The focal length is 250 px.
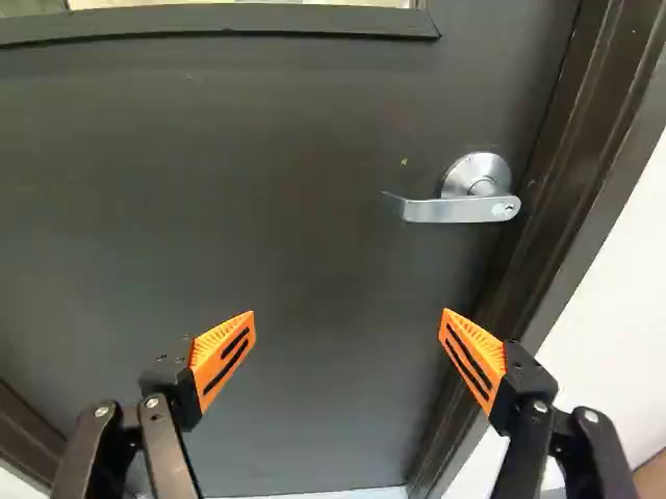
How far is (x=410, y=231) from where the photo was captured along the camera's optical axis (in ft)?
1.115

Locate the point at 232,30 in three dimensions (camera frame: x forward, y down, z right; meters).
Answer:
(0.221, -0.209, -0.099)

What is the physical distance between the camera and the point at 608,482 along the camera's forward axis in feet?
0.244

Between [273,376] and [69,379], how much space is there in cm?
39.0

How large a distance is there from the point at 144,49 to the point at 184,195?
142mm

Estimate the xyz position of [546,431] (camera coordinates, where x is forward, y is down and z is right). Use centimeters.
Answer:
(9.2, 6.6, 7.9)

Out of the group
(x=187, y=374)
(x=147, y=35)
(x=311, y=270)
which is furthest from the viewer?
(x=311, y=270)

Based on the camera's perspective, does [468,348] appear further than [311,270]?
No

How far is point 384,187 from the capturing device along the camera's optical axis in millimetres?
309

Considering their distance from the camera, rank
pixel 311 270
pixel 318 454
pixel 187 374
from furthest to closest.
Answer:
pixel 318 454 > pixel 311 270 > pixel 187 374

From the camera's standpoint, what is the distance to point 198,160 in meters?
0.281

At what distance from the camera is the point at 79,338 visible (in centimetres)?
41.1

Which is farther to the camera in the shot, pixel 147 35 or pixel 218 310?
pixel 218 310

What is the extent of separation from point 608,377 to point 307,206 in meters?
0.615

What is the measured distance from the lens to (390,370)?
1.602 ft

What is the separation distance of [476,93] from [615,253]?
0.839 ft

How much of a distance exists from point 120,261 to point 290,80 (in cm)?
32.8

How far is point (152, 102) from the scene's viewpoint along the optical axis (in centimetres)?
25.1

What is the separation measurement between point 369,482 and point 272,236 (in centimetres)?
86.3

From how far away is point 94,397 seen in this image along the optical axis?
48.8 cm

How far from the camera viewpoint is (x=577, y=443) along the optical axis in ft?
0.314

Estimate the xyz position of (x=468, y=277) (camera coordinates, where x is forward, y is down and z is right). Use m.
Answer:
(0.384, 0.027, 0.198)

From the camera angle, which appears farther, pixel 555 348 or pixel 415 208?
pixel 555 348
